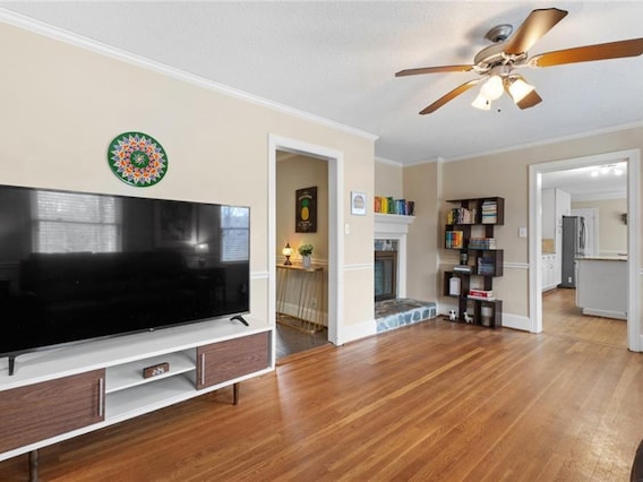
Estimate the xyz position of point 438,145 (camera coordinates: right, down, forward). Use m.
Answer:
(1.54, -1.27, 4.36)

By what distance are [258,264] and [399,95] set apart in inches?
75.5

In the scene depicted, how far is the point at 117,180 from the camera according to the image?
6.99 ft

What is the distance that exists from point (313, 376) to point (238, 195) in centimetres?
168

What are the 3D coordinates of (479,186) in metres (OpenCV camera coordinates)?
(2.26, -0.79, 4.76)

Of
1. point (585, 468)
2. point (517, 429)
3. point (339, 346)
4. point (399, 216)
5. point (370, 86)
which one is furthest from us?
point (399, 216)

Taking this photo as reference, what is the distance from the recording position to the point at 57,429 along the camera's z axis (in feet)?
4.94

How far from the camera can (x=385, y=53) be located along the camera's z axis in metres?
2.20

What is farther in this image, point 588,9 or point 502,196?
point 502,196

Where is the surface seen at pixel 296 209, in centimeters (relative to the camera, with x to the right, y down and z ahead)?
(-38, -45, 469)

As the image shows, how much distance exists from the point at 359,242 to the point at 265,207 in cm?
137

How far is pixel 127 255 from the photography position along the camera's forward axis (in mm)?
1907

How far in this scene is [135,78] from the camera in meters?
2.23

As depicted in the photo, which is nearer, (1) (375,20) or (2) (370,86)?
(1) (375,20)

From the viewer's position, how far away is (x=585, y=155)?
388 centimetres

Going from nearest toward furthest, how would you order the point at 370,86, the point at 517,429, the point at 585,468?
the point at 585,468
the point at 517,429
the point at 370,86

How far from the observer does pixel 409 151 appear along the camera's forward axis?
466 cm

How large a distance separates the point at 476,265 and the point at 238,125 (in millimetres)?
3767

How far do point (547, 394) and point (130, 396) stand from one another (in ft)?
9.64

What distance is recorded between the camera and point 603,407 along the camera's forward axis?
7.72 ft

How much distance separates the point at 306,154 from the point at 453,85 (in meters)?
1.47

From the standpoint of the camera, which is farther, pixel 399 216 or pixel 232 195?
pixel 399 216

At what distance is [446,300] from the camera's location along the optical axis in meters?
5.02
